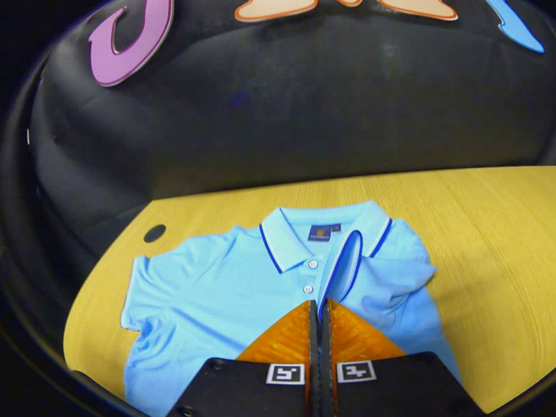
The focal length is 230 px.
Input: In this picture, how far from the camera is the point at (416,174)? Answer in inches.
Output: 12.7
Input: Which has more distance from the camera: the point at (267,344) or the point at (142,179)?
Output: point at (142,179)
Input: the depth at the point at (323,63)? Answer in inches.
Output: 9.3
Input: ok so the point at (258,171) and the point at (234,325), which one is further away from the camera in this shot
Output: point at (258,171)
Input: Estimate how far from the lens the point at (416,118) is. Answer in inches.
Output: 10.3
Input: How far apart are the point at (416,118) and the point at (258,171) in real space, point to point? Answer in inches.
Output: 11.2
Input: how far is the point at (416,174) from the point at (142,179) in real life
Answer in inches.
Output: 22.6
